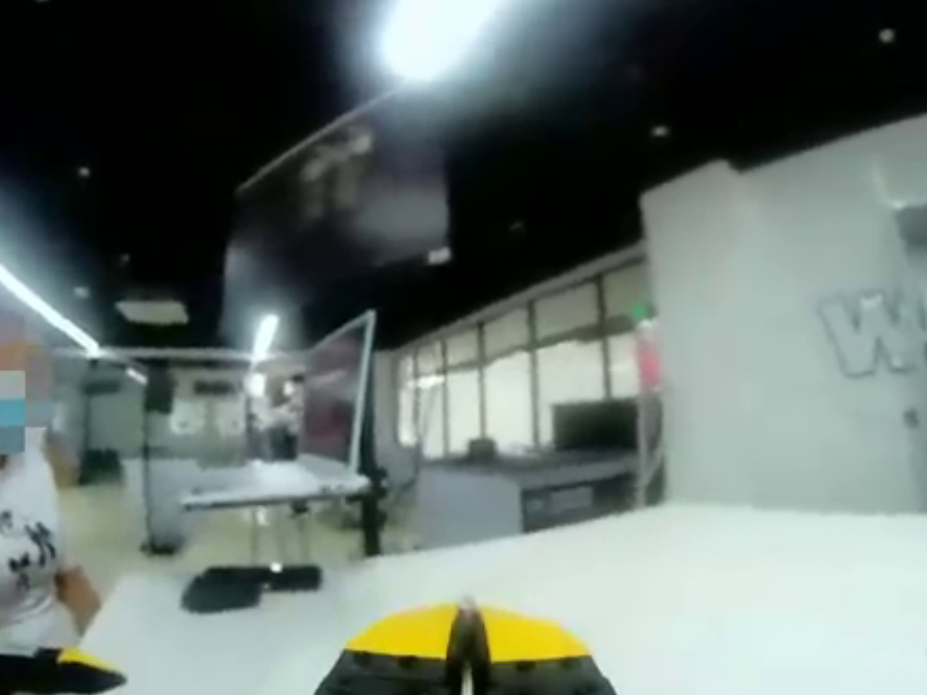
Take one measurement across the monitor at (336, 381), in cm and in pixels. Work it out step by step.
Physical size: about 22.5 cm
Endpoints: (329, 459), (341, 327)
Apparent size = sqrt((341 - 329)^2 + (459 - 327)^2) = 133 px
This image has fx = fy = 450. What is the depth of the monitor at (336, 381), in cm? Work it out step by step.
Distance from the camera = focal length * physical size / apparent size = 450 * 22.5 / 133 = 76.1 cm
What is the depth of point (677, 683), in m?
0.271
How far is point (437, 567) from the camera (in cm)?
65.9
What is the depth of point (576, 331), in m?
3.895
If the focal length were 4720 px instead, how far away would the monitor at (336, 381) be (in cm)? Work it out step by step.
Distance from the camera = focal length * physical size / apparent size = 4720 * 22.5 / 133 = 798.5 cm
